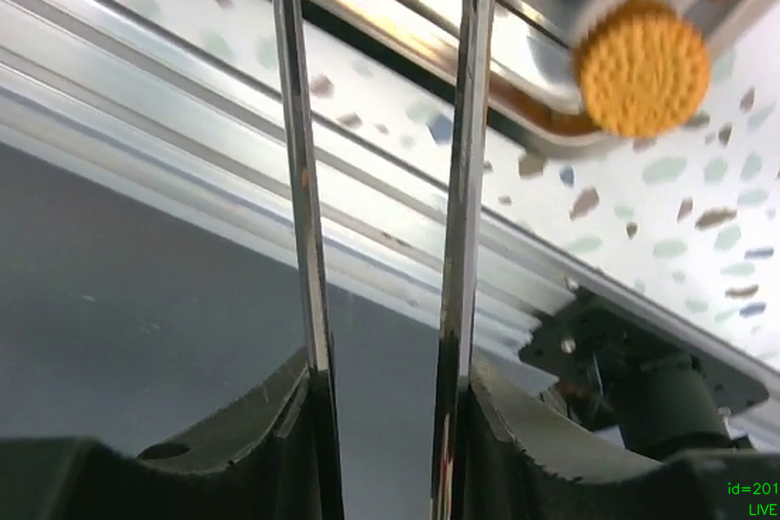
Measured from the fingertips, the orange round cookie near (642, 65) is 15.9 centimeters away.
